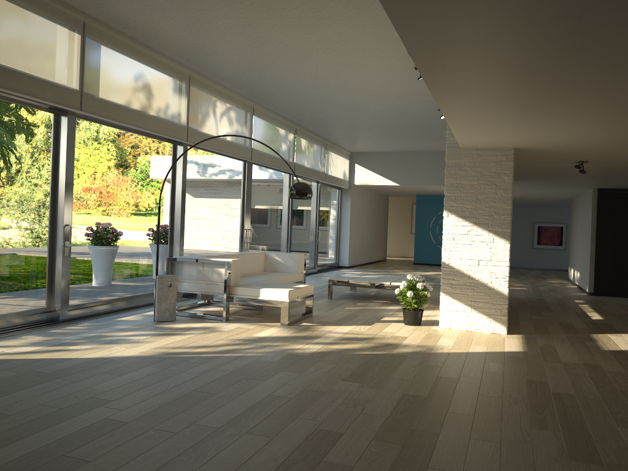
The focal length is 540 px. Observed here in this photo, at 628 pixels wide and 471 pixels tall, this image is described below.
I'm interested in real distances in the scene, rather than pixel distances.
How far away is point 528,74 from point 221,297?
3.97 metres

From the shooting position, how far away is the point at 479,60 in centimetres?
287

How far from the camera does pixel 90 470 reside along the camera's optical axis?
2.24 metres

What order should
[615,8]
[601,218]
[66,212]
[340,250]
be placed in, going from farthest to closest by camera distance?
[340,250]
[601,218]
[66,212]
[615,8]

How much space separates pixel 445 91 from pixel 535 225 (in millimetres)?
14725

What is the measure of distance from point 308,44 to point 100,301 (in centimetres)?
361

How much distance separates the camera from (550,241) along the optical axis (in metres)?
16.8

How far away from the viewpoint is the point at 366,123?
10318 millimetres

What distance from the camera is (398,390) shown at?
353cm

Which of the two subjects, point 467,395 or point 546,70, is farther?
point 467,395

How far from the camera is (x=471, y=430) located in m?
2.87

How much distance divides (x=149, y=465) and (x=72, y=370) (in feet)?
5.59

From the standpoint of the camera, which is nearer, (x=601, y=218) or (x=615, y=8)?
(x=615, y=8)

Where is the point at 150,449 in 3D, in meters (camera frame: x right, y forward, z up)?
(-0.74, 2.47, -1.01)

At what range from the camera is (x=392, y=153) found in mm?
13905

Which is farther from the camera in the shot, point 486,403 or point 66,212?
point 66,212

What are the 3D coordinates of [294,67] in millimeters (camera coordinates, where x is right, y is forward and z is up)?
(-243, 6853, 2033)

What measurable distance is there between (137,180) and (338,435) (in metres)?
4.60

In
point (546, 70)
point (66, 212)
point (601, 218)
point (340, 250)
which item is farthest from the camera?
point (340, 250)

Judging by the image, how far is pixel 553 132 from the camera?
4775 mm

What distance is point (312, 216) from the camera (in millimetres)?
12177

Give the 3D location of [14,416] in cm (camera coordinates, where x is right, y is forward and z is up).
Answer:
(-155, 282, -97)

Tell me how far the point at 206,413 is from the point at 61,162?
347cm
